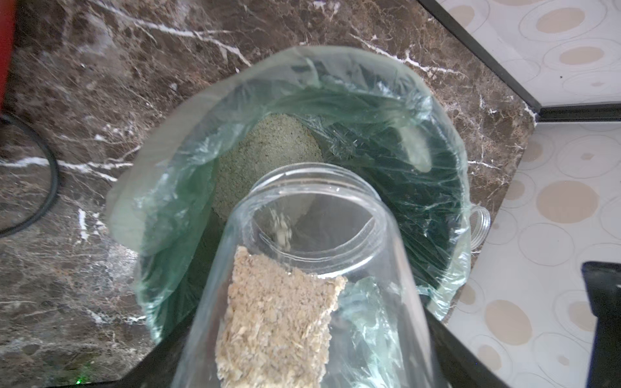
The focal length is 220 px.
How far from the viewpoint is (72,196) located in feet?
0.881

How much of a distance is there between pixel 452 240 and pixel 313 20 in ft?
1.082

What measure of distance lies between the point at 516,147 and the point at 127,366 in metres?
0.952

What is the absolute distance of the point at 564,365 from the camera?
1.669ft

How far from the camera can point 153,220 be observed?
0.084 meters

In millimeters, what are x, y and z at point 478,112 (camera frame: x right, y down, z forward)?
(388, -173, 493)

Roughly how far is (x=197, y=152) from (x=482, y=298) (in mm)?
886

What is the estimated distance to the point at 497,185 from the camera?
0.588 m

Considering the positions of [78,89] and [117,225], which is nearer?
[117,225]

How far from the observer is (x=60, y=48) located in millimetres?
234

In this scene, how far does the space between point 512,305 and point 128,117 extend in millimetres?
946

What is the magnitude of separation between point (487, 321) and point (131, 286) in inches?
35.07

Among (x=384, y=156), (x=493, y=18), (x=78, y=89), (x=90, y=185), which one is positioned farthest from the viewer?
(x=493, y=18)

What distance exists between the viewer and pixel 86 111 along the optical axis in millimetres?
254

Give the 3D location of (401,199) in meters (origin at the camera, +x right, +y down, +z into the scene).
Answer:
(0.086, 0.005, 0.200)

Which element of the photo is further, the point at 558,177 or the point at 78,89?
the point at 558,177

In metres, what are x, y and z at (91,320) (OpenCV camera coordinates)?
(-0.312, 0.170, 0.311)

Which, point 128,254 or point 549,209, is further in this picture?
point 549,209

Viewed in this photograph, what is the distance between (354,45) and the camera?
35.1 cm

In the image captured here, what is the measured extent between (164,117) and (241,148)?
105 mm

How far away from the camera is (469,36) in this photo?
0.451 metres

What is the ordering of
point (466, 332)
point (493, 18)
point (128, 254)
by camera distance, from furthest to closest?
1. point (466, 332)
2. point (493, 18)
3. point (128, 254)

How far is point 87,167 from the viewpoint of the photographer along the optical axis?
10.51 inches
